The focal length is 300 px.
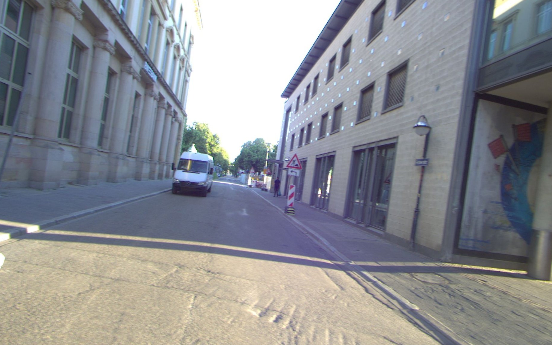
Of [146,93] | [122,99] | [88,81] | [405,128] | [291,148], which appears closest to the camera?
[405,128]

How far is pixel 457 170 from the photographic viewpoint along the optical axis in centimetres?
728

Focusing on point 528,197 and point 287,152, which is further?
point 287,152

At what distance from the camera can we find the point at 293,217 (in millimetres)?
13634

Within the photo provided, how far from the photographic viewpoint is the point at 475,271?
672 cm

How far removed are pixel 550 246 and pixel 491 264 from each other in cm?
127

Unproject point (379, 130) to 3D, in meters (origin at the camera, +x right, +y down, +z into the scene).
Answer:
(4.06, -1.58, 11.55)

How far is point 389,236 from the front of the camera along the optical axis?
9.69 m

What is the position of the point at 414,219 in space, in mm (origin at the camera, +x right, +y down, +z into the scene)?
(4070, 1322, 8538)

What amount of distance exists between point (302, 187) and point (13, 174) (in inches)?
693

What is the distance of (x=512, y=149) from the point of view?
24.7ft

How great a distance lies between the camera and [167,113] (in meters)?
26.4

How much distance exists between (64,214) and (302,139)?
2030 cm

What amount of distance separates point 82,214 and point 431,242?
9.07 metres

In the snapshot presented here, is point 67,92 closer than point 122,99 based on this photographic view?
Yes

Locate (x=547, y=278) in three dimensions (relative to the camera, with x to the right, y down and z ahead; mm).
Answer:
(6384, 2392, 6767)

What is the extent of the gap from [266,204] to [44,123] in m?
13.1

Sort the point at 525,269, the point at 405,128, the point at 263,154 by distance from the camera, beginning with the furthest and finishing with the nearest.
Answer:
1. the point at 263,154
2. the point at 405,128
3. the point at 525,269

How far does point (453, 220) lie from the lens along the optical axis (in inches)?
284

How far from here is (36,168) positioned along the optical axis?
31.1ft

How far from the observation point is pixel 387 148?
11.2 meters

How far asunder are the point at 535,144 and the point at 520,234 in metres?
2.32

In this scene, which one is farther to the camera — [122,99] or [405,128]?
[122,99]
